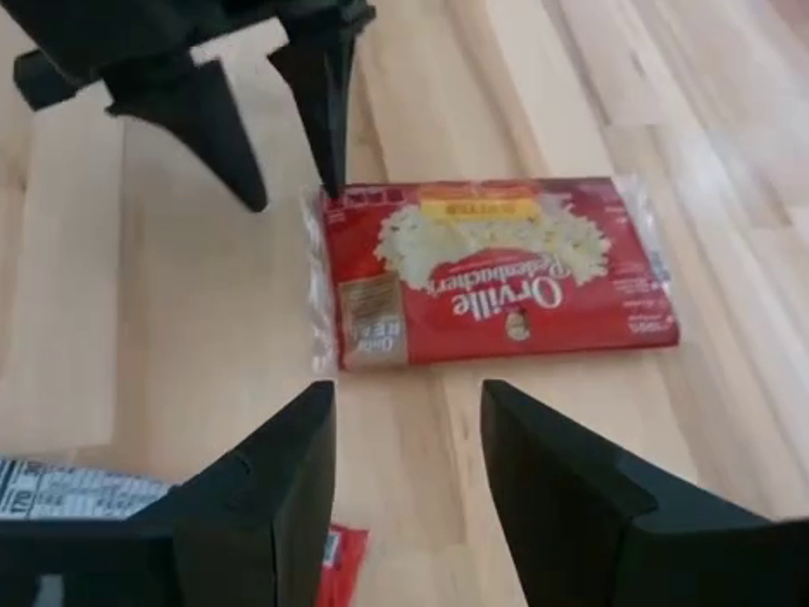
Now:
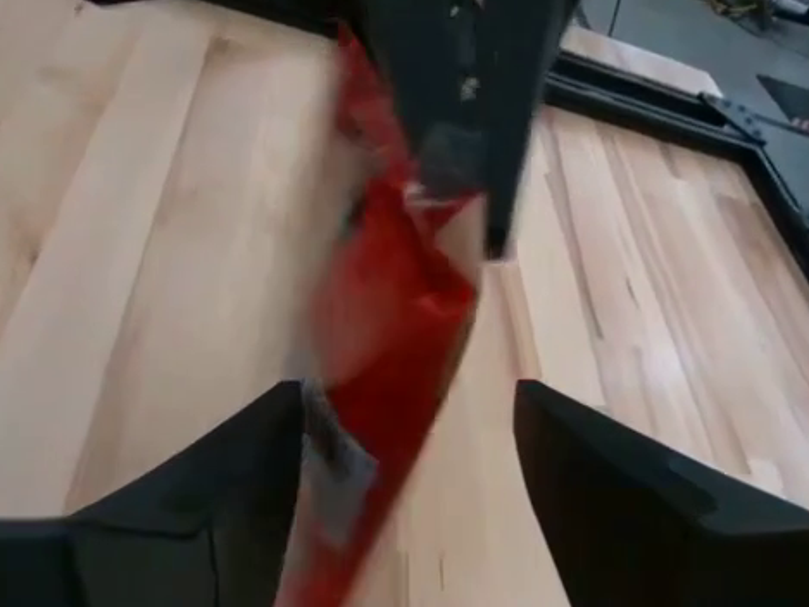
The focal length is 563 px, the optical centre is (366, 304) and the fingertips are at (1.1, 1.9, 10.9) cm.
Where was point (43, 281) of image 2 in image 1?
[39, 208]
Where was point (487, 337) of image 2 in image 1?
[477, 135]
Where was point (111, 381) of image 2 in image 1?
[125, 282]
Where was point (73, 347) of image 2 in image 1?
[83, 259]
